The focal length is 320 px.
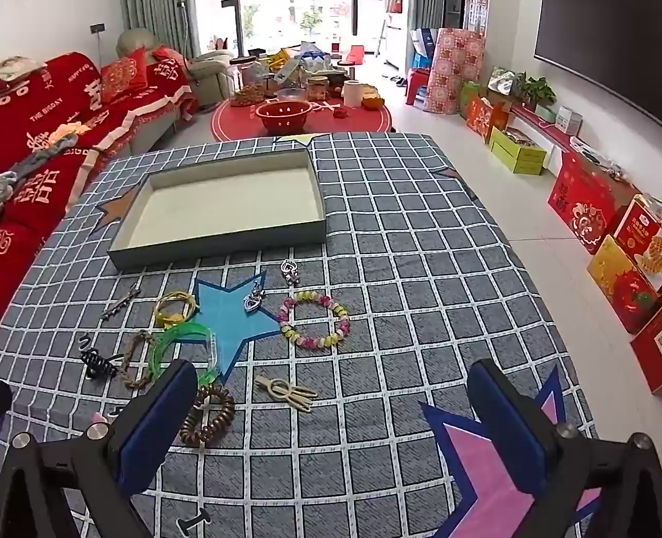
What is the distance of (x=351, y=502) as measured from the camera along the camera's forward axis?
192 millimetres

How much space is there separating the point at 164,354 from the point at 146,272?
13.3 centimetres

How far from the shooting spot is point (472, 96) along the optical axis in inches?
82.20

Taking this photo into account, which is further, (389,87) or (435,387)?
(389,87)

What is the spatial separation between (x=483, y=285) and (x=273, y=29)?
4880mm

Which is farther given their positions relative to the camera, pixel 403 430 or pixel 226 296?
pixel 226 296

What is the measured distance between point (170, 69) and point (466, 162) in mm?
2112

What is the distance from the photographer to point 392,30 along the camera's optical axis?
341.8 centimetres

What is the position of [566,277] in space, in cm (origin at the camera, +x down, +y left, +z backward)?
(3.5, -99.8, -109.0)

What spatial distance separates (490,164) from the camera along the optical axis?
1744mm

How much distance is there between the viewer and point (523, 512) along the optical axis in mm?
168

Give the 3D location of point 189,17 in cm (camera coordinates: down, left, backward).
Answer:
(-253.9, 143.0, -225.2)

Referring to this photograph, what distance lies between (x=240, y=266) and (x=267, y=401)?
6.64 inches

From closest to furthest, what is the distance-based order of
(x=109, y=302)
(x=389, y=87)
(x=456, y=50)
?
(x=109, y=302)
(x=456, y=50)
(x=389, y=87)

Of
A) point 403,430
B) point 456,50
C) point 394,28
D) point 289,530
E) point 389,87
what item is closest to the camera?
point 289,530

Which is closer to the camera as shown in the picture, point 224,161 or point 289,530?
point 289,530

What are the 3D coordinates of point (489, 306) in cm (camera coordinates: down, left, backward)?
(4.1, -17.4, -32.0)

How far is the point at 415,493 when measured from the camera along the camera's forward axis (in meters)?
0.20

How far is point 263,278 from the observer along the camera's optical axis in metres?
0.35

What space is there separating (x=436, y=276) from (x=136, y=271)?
0.37 meters

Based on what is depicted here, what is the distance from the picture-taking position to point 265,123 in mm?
896

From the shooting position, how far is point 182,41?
2.41 m

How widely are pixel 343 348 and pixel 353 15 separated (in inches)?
197.24
